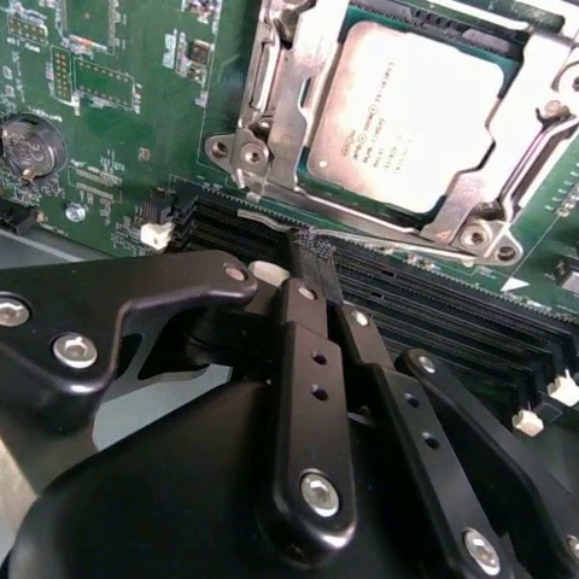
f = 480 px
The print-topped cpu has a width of 0.043m.
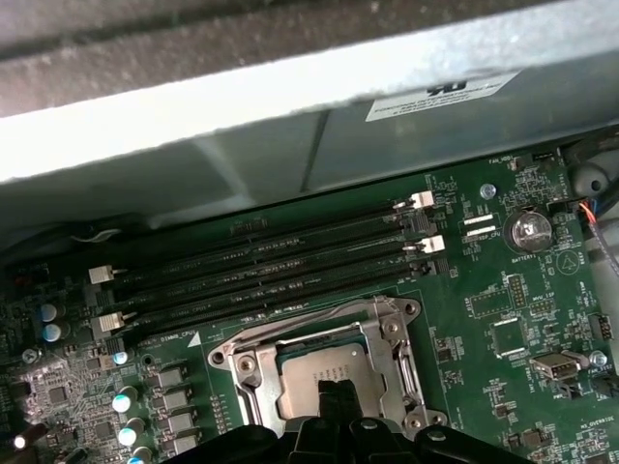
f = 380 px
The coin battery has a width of 0.021m.
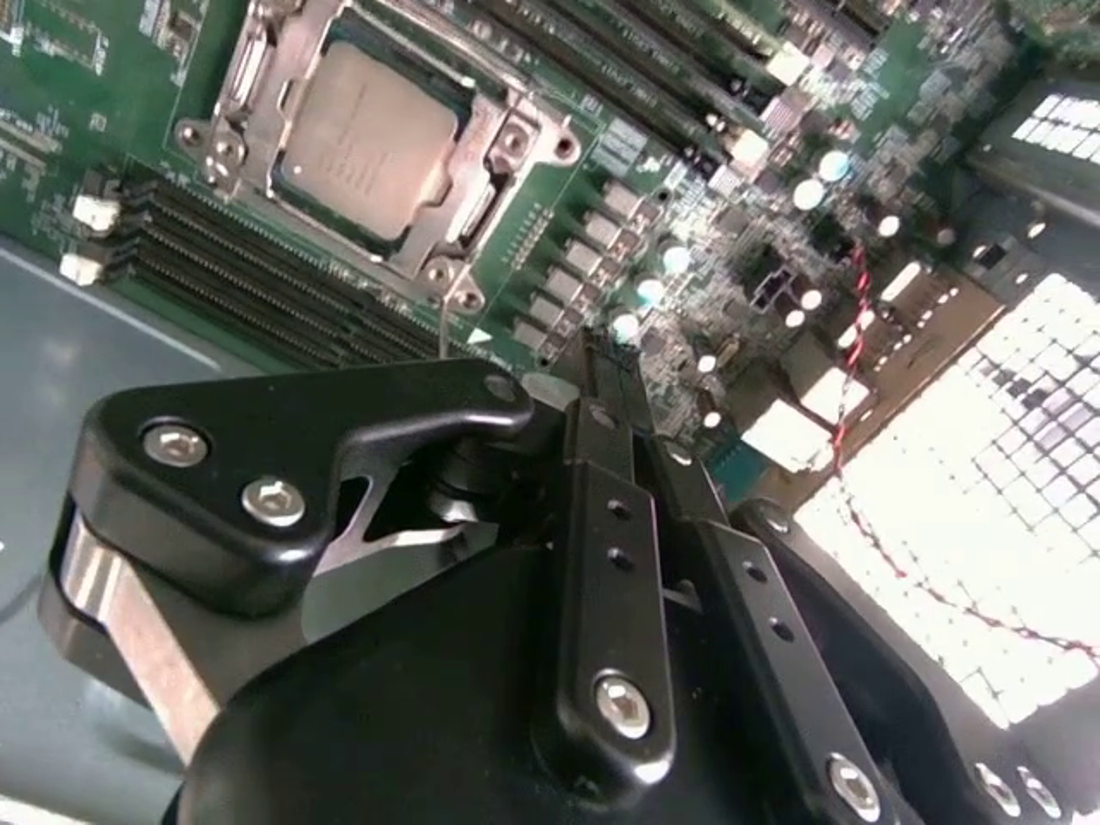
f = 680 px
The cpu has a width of 0.042m.
